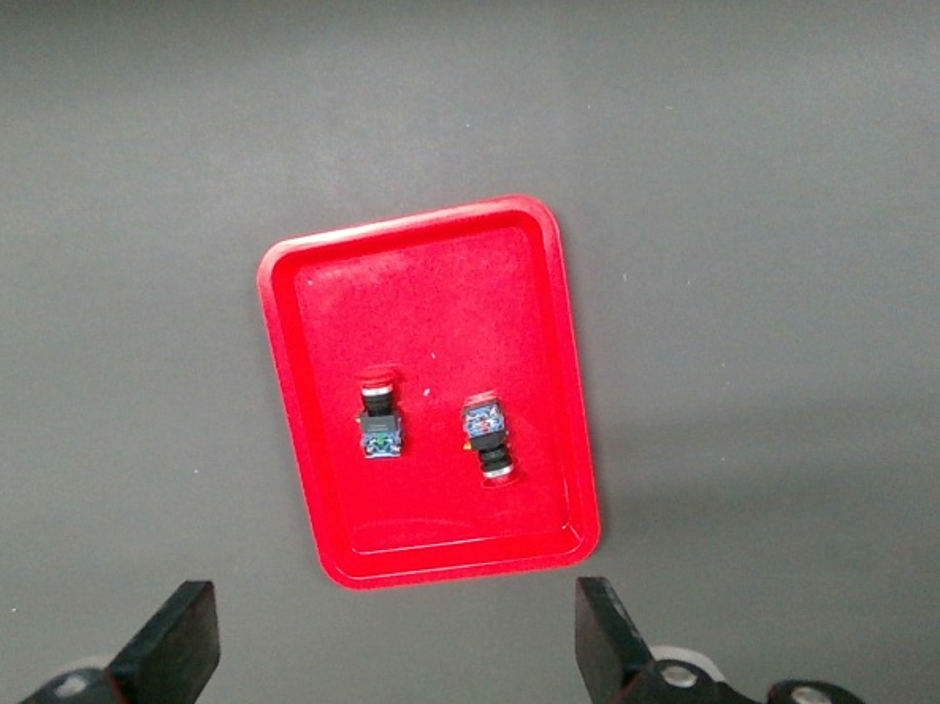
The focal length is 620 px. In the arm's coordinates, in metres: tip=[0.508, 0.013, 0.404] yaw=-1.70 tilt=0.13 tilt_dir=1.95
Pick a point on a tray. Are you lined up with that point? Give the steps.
Tray: pixel (449, 547)
Spot straight below the gripper: (478, 386)
Gap right in the image ≈ -0.030 m
Gap up in the image ≈ -0.159 m
Image right, in the arm's axes = (cos(yaw), sin(yaw)) = (cos(-1.70), sin(-1.70)) = (-0.129, -0.992)
Image up, in the arm's axes = (-sin(yaw), cos(yaw)) = (0.992, -0.129)
Move = gap right · image right + gap up · image up = -0.030 · (-0.129, -0.992) + (-0.159) · (0.992, -0.129) = (-0.154, 0.050) m
Target = tip + move = (0.508, 0.013) + (-0.154, 0.050) = (0.354, 0.063) m
Length of the move = √((-0.154)² + 0.050²) = 0.162 m
Lined up (within 0.02 m)? 0.162 ≥ 0.02, so no
